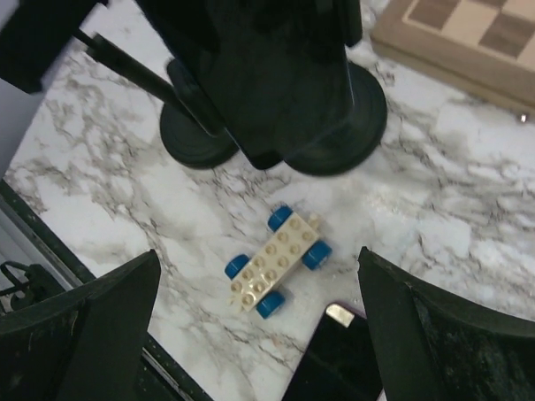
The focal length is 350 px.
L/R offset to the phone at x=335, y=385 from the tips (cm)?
6.1 cm right
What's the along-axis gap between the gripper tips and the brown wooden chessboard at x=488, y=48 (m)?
0.188 m
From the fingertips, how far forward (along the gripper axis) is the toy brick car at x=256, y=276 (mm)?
78 mm
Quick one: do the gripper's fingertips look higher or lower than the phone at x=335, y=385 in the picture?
higher
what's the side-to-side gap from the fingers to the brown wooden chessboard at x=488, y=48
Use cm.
17.6 cm right
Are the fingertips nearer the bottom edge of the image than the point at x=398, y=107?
yes
